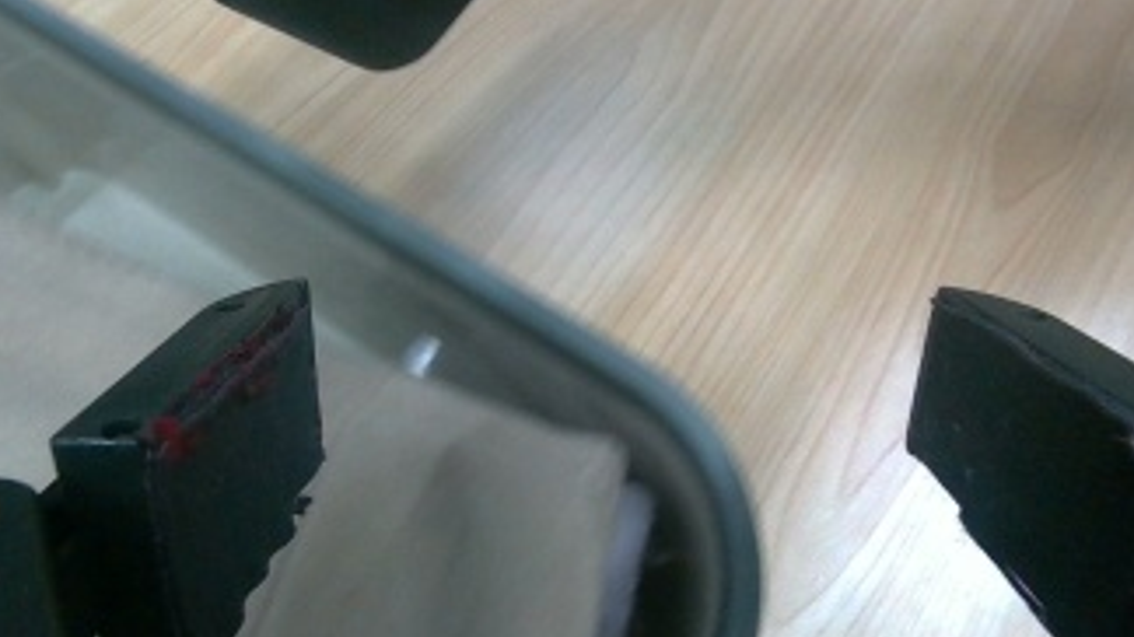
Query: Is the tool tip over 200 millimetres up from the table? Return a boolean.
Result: False
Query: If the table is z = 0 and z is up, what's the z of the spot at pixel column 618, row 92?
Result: Around 0 millimetres
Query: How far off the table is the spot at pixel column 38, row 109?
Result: Around 32 millimetres
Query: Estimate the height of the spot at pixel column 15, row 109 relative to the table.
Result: Around 35 millimetres
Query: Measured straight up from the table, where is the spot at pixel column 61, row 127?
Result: Around 25 millimetres
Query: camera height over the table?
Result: Around 210 millimetres
